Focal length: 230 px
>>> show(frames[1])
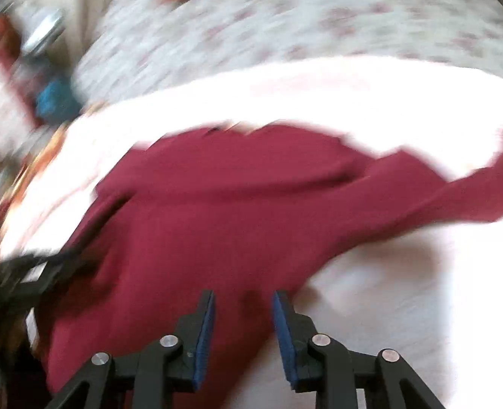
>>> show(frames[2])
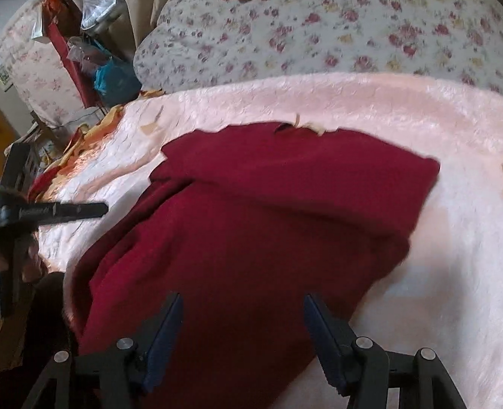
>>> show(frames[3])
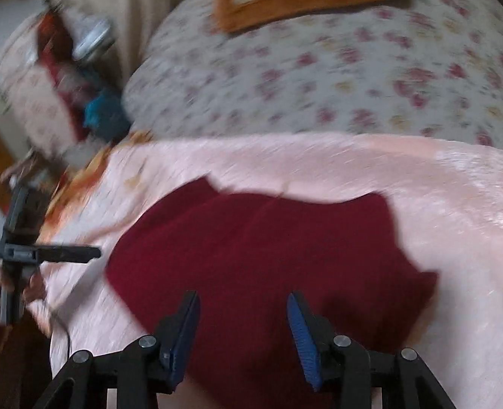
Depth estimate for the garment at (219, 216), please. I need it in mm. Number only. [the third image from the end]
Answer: 194
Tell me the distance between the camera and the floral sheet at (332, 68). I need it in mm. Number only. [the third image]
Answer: 316
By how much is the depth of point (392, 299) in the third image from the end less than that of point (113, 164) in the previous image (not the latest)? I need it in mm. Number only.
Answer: 365
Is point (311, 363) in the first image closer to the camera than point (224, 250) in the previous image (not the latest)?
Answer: yes
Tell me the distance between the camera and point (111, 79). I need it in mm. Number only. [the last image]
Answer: 993
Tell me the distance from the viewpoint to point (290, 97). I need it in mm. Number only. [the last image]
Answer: 371
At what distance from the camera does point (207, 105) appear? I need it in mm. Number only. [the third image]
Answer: 512
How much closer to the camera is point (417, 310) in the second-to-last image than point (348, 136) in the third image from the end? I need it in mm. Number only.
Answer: 142
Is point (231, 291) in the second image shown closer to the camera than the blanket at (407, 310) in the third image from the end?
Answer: no
